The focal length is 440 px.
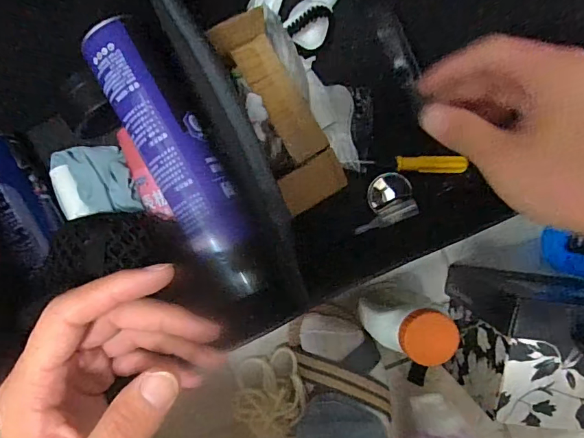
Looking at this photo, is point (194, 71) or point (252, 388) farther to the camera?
point (252, 388)

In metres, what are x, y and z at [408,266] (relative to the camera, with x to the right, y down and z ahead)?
(0.146, 0.063, 0.560)

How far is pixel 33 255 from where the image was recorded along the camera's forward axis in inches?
18.21

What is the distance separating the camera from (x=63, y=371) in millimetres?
186

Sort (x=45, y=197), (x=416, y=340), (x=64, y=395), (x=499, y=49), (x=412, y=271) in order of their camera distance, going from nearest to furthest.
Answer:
(x=64, y=395) → (x=499, y=49) → (x=416, y=340) → (x=45, y=197) → (x=412, y=271)

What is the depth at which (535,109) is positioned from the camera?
242mm

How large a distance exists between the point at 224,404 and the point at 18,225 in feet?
1.056

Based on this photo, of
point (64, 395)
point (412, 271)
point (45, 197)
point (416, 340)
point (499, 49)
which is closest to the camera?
point (64, 395)

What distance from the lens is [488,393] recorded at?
44.2cm

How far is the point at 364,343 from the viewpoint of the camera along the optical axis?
0.516m

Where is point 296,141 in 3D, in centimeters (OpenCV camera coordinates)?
(0.2, -7.3, 43.2)

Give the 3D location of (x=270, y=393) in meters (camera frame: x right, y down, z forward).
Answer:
(-0.027, 0.213, 0.511)

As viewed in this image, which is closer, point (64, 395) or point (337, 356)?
point (64, 395)

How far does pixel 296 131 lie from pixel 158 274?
0.272 meters

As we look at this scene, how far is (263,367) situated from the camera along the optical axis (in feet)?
1.684

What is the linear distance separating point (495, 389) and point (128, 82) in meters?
0.455

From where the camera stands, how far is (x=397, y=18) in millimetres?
542

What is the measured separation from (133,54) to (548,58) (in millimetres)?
319

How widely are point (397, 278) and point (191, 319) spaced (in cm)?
39.7

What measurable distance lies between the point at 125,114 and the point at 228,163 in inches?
4.04

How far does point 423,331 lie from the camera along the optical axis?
0.388 metres

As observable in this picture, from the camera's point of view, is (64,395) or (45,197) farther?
(45,197)

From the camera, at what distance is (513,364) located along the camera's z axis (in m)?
0.419
